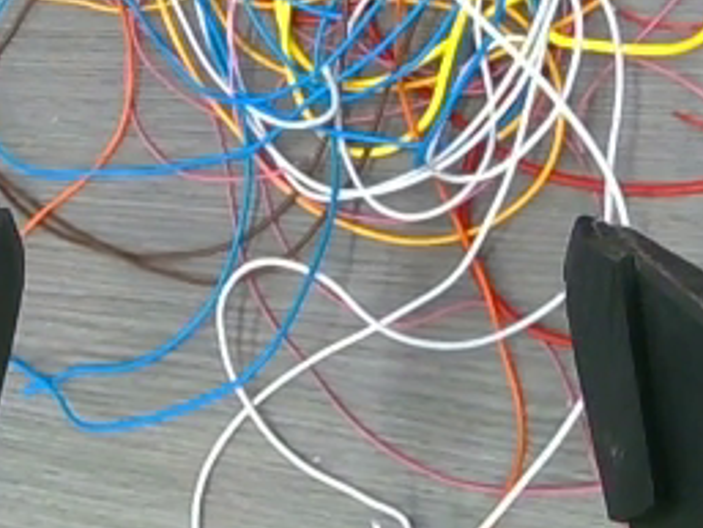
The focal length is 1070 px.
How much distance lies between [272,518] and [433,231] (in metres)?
0.10

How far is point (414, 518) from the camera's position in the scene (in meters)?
0.32

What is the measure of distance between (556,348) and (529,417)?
2.1 cm

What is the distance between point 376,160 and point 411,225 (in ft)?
0.07

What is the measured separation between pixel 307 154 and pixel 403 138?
33mm

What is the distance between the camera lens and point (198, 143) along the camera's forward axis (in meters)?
0.35

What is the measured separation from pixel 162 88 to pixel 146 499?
0.431 ft

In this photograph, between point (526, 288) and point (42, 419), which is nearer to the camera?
point (526, 288)

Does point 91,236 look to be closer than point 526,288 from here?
No

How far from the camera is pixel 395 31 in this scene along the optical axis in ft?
0.99

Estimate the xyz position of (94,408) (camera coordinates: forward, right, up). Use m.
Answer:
(0.351, -0.083, -0.046)

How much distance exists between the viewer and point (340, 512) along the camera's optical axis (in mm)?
324

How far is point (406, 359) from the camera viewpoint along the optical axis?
1.058ft

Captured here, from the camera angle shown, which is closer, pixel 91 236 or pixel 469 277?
pixel 469 277

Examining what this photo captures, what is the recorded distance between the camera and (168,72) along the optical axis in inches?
13.94

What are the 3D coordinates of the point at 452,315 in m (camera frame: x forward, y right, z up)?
(0.319, 0.029, -0.014)

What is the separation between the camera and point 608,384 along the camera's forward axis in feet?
0.47

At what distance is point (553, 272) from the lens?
31.2 centimetres

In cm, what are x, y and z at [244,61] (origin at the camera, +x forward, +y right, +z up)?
(34.4, -3.5, 6.6)

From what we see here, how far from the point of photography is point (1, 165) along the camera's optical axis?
1.216 ft
